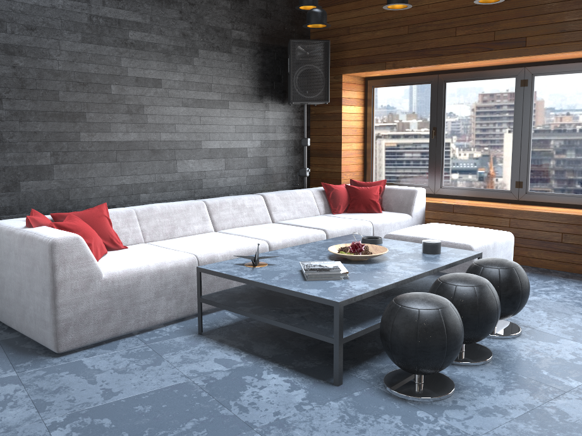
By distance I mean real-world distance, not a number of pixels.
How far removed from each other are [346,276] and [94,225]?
1822 mm

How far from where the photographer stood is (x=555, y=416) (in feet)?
8.09

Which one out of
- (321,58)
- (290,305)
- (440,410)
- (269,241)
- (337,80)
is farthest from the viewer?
(337,80)

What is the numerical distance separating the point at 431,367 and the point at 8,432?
186 cm

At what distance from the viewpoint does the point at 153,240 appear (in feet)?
14.1

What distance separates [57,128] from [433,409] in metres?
3.74

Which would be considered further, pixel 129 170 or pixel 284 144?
pixel 284 144

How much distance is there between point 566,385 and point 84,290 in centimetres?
261

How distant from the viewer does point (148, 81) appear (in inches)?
207

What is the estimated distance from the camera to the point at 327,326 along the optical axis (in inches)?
116

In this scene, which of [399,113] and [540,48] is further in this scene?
[399,113]

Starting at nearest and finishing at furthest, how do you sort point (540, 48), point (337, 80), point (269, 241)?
1. point (269, 241)
2. point (540, 48)
3. point (337, 80)

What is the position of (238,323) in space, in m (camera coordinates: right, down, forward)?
(-0.35, 0.70, 3.72)

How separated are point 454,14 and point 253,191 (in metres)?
2.82

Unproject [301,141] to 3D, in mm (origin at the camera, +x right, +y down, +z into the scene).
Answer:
(118, -886, 6482)

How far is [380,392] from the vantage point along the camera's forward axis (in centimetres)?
271

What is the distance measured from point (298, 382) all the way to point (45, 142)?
3093mm

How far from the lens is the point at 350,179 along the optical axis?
6.22 metres

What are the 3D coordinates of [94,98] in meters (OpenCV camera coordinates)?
(-1.72, -1.04, 4.90)

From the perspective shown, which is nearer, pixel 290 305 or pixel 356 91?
pixel 290 305

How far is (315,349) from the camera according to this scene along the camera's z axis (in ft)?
10.7

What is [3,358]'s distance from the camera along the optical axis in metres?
3.15

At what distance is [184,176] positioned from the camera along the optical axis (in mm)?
5677
